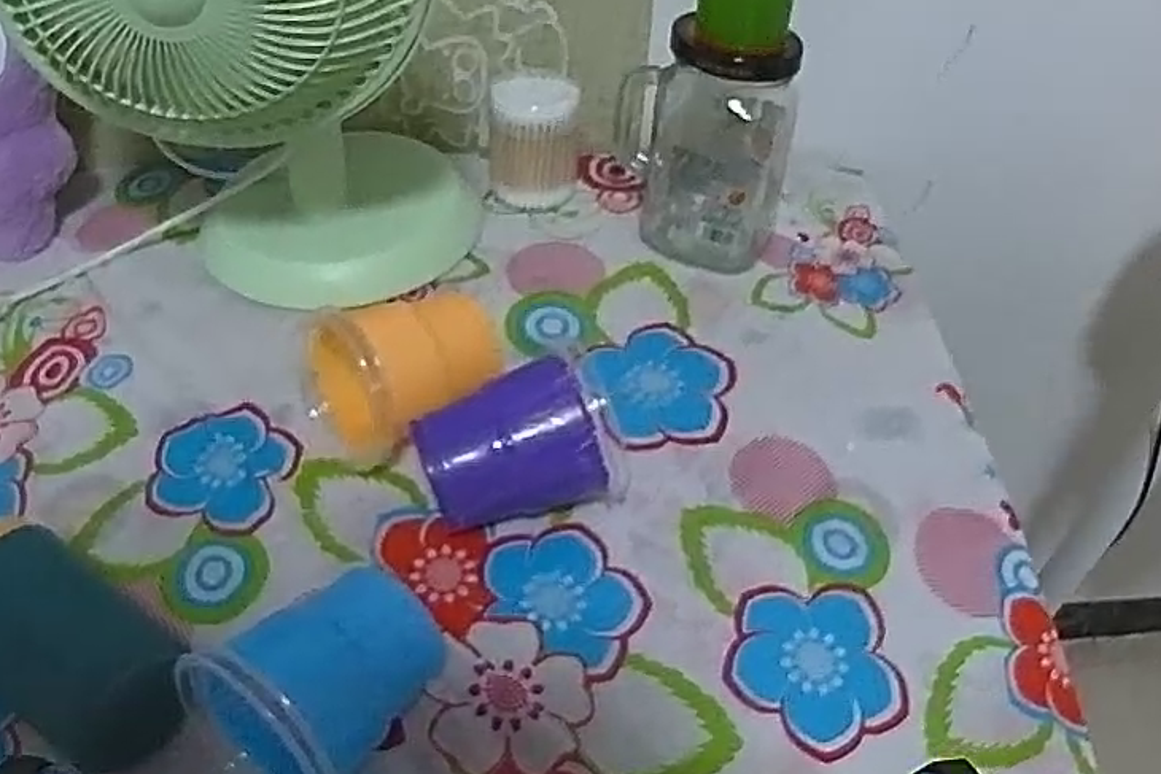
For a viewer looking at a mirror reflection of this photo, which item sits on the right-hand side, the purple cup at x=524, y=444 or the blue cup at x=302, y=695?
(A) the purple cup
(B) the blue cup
B

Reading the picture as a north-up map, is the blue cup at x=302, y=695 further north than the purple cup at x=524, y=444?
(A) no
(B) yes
A

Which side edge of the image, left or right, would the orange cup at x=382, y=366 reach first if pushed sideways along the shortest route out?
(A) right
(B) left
B

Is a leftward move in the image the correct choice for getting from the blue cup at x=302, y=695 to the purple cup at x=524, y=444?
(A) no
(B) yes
A

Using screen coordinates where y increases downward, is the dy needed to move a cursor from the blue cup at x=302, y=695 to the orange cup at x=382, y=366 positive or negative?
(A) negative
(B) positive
A

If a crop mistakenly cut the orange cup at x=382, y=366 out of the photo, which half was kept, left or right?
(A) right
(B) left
A

